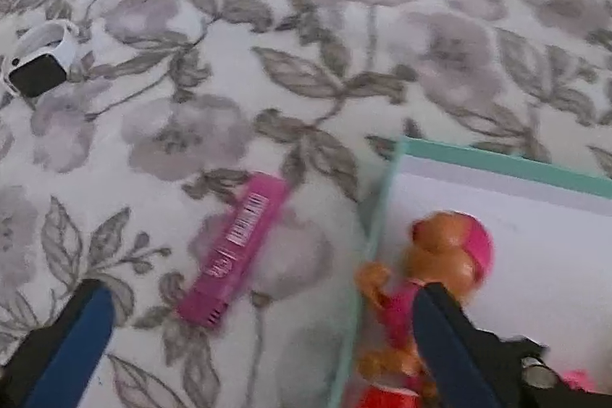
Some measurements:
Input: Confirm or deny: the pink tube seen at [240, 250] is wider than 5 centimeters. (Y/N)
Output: N
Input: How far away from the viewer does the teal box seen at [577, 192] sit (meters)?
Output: I'd say 0.185 meters.
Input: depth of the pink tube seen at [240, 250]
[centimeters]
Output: Maybe 20.7 centimeters.
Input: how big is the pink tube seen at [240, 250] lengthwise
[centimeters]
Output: Looks like 8.3 centimeters.
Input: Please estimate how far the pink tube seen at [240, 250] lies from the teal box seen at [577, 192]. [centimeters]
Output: Somewhere around 17.5 centimeters.
